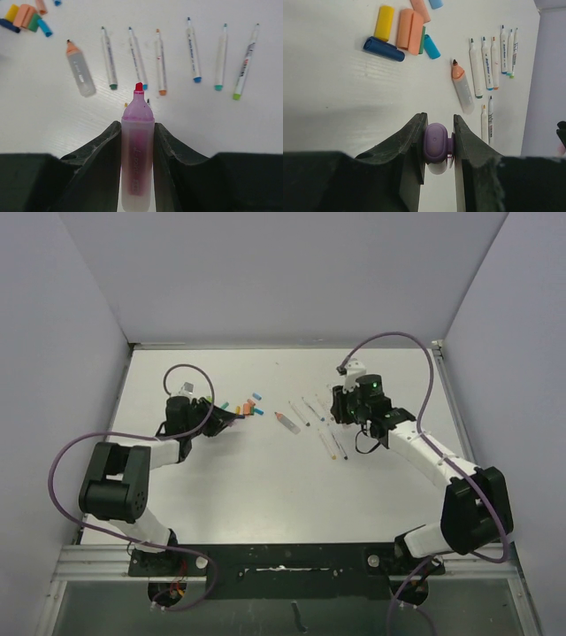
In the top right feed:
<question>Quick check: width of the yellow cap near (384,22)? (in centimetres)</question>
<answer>1.3 cm</answer>
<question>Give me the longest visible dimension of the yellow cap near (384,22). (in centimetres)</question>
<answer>My estimate is 3.1 cm.</answer>
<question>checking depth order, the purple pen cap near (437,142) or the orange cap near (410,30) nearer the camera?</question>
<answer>Closer: the purple pen cap</answer>
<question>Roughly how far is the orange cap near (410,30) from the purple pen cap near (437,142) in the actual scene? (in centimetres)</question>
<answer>My estimate is 12.6 cm.</answer>
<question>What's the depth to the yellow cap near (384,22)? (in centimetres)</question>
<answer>Its depth is about 17.7 cm.</answer>
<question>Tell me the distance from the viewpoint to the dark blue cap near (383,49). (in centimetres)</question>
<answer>Looks like 17.7 cm.</answer>
